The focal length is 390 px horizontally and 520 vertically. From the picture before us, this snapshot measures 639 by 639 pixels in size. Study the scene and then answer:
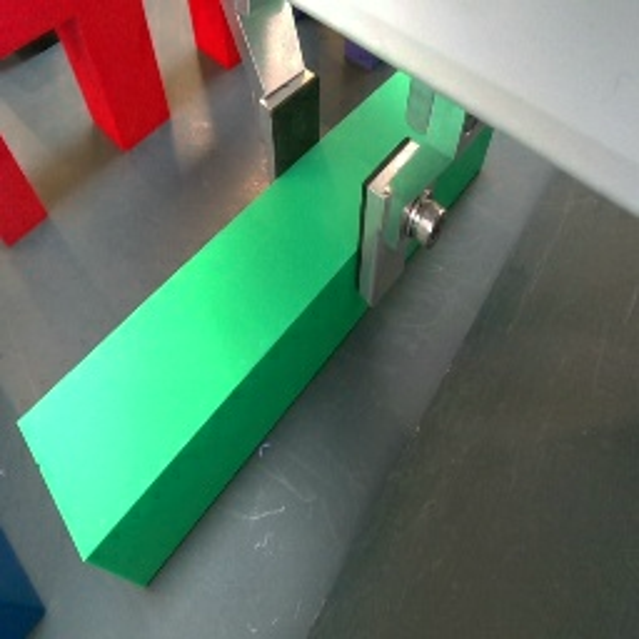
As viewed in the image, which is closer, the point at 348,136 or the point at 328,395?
the point at 328,395

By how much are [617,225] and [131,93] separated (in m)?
0.207

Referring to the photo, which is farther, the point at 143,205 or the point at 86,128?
the point at 86,128

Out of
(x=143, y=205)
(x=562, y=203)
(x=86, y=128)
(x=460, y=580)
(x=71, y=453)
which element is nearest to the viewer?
(x=460, y=580)

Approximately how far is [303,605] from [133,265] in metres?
0.123

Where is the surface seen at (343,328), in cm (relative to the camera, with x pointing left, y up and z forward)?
(-1.2, -0.3, 15.1)

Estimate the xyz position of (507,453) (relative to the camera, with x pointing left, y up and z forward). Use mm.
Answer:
(-51, -26, 101)

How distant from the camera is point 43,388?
0.145 metres

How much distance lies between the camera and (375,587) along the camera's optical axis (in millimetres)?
101

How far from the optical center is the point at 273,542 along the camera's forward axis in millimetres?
124

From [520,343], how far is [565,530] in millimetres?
53

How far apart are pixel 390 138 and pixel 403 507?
0.364 ft

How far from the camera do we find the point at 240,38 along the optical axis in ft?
0.436

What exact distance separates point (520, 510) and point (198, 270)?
4.33 inches

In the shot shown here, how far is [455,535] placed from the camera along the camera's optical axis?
96mm

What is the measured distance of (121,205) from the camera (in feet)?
0.601

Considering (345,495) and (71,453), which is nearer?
(71,453)

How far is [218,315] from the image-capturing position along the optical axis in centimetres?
12.8

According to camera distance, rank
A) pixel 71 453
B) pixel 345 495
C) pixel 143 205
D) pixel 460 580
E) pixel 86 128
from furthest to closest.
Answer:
pixel 86 128 > pixel 143 205 > pixel 345 495 > pixel 71 453 > pixel 460 580

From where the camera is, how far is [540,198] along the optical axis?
188 mm

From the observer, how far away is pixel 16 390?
0.145 meters

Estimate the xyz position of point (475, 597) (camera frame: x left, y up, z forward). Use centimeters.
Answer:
(-3.5, -4.5, 8.4)

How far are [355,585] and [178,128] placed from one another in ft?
0.607
